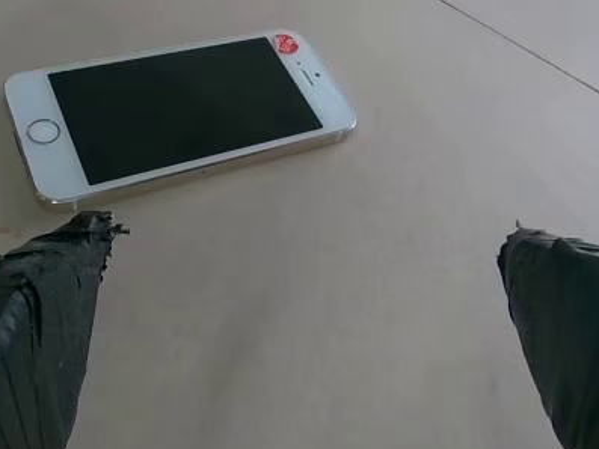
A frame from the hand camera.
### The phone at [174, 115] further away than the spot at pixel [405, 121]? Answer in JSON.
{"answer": false}

